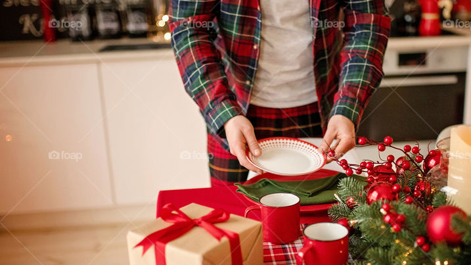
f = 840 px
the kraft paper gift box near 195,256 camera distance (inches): 56.8
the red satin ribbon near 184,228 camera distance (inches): 60.1
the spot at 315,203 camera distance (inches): 74.8
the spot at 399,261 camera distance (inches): 60.3
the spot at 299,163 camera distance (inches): 77.6
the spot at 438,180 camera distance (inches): 65.0
